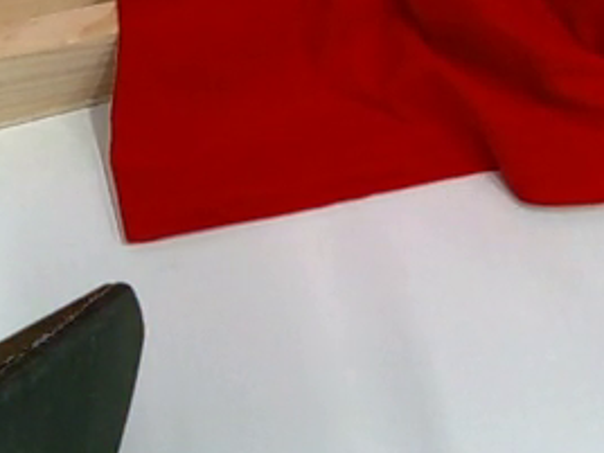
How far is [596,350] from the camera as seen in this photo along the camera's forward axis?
0.43 metres

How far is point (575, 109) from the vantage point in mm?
445

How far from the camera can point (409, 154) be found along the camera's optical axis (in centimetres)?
44.9

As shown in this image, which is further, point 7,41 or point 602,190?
point 602,190

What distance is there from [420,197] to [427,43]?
3.07 inches

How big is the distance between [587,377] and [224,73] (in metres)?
0.23

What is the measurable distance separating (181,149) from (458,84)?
14.1 cm

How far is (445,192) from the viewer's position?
0.45 m

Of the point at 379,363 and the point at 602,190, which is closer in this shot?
the point at 379,363

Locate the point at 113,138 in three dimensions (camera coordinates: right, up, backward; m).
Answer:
(-0.082, 0.039, -0.401)

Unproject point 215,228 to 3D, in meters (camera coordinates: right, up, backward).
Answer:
(-0.038, -0.001, -0.409)

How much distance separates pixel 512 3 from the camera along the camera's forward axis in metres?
0.42

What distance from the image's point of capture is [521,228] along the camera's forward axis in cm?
45.3

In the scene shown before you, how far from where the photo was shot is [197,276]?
0.40 metres

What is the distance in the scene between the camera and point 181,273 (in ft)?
1.30

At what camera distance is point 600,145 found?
44.8cm

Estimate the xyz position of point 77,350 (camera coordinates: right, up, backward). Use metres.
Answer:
(-0.030, -0.017, -0.125)

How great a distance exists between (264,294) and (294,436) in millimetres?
65

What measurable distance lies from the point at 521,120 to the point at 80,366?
35.5 centimetres
